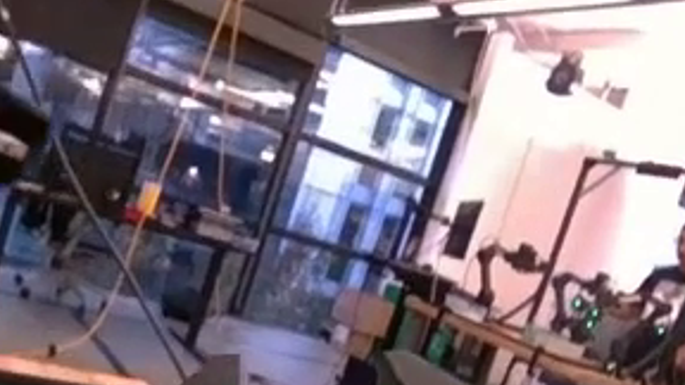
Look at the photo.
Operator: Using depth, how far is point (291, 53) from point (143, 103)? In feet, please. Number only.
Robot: 3.5
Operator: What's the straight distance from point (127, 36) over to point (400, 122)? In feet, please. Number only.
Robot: 6.6
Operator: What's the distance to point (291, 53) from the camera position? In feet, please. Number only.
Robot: 17.3
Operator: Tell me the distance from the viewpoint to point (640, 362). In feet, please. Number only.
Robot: 11.9
